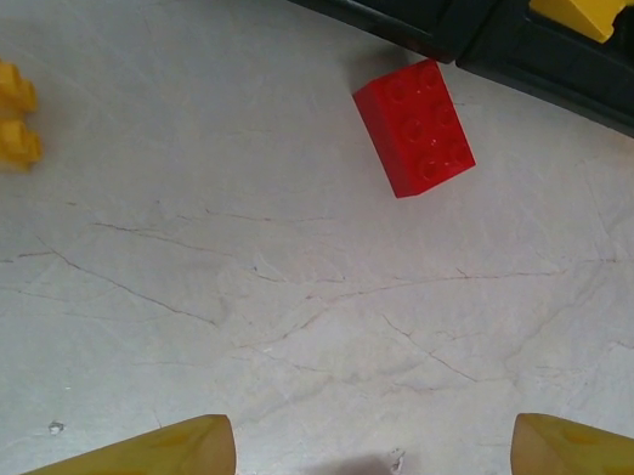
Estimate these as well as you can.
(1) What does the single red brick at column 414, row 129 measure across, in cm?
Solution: approximately 4cm
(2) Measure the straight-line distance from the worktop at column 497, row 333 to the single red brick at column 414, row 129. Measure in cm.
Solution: approximately 11cm
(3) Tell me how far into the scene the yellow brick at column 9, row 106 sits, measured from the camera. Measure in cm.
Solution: approximately 14cm
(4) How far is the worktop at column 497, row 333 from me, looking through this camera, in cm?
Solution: approximately 23cm
